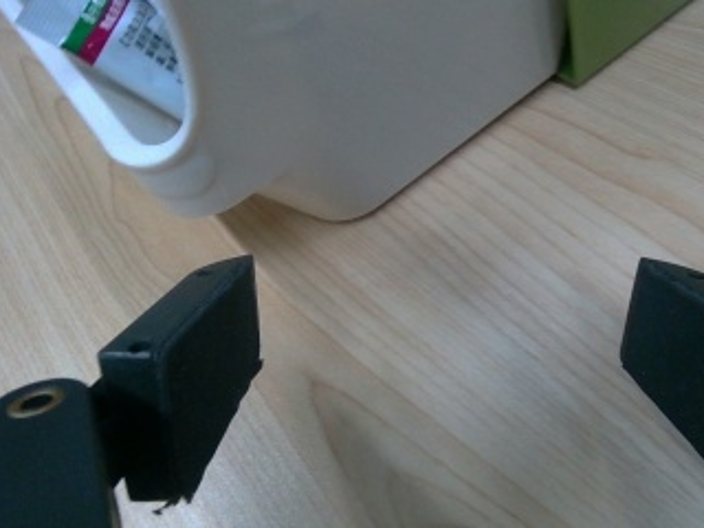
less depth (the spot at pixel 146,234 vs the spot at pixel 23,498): the spot at pixel 23,498
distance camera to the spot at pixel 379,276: 0.142 meters
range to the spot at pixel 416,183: 0.161 meters
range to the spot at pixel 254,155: 0.109 meters
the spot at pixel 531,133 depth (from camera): 0.166 meters
